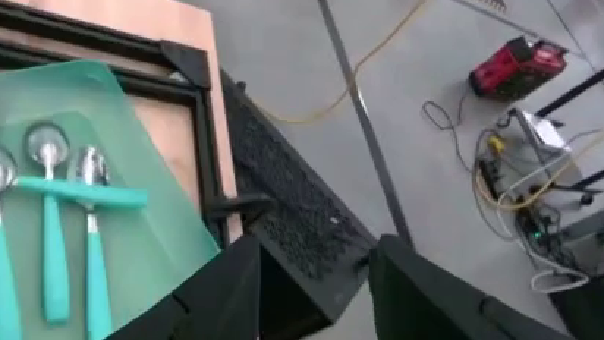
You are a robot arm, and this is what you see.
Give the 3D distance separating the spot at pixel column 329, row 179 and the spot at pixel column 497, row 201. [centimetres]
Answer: 111.1 centimetres
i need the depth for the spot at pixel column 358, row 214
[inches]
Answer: 76.4 inches
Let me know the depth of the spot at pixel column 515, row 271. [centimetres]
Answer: 232.9 centimetres
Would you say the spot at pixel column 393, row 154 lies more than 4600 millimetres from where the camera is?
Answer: no
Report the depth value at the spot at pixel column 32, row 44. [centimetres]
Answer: 46.9 centimetres
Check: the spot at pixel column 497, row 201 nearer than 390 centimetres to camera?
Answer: yes
